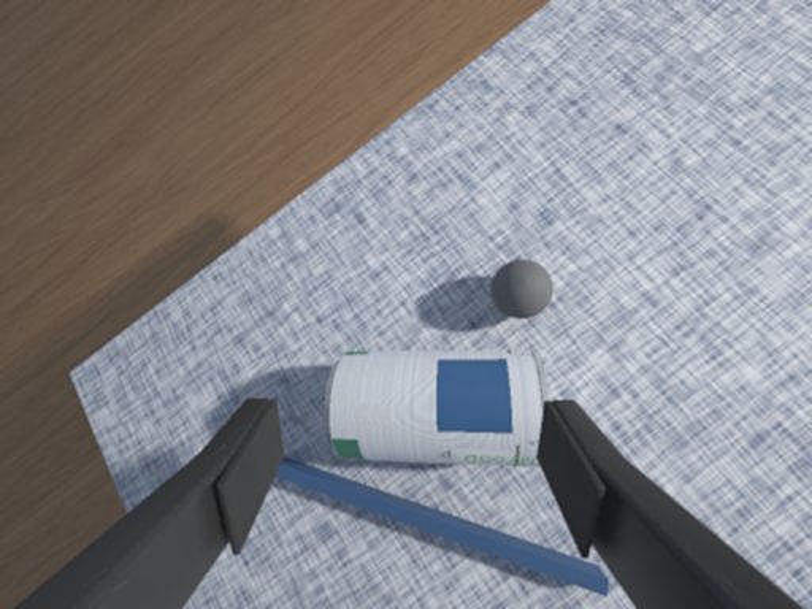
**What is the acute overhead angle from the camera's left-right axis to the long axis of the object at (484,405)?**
0 degrees

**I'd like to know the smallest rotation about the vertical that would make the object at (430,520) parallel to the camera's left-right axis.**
15 degrees

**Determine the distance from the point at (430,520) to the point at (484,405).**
95 millimeters

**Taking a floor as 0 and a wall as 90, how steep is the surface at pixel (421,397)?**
10 degrees

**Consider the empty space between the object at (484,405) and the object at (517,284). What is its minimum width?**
22 millimeters

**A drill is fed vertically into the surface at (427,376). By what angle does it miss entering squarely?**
31 degrees

